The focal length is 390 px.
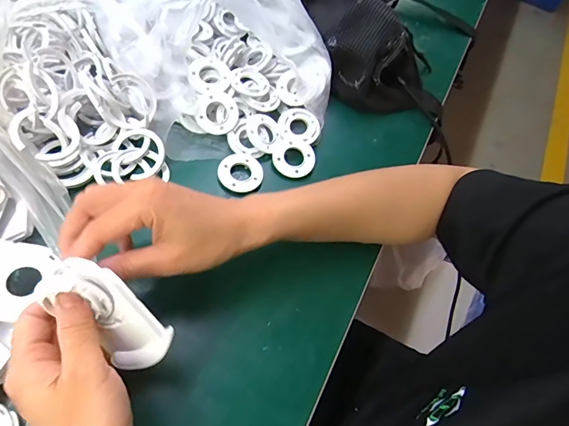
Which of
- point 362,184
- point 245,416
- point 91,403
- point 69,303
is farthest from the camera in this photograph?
point 362,184

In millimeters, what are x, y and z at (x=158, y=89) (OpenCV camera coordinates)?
(-130, -128, 402)

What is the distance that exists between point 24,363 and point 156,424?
0.346 feet

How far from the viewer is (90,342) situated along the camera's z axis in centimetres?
23.2

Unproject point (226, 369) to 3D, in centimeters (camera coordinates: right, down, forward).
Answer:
(-4.6, 12.4, 30.8)

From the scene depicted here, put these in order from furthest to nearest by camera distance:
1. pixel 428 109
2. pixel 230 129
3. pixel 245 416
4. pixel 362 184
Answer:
1. pixel 428 109
2. pixel 230 129
3. pixel 362 184
4. pixel 245 416

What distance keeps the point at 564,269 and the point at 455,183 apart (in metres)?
0.146

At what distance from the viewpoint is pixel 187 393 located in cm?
29.5

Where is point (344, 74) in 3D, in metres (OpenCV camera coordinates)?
(0.073, -0.171, 0.478)

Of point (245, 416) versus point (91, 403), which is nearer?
point (91, 403)

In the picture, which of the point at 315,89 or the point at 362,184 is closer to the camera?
the point at 362,184

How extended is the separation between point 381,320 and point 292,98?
90.8 cm

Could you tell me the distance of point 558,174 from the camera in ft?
4.043

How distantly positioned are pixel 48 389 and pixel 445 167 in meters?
0.361

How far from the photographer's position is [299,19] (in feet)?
1.426

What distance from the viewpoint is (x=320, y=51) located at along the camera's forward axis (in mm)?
431

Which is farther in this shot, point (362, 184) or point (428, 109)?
point (428, 109)

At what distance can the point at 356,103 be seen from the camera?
477mm

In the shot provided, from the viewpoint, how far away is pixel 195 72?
41.0 centimetres

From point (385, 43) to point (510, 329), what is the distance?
35.0 centimetres

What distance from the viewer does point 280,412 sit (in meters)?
0.300

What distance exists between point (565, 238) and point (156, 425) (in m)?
0.300

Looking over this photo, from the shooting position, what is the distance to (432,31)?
1.944ft
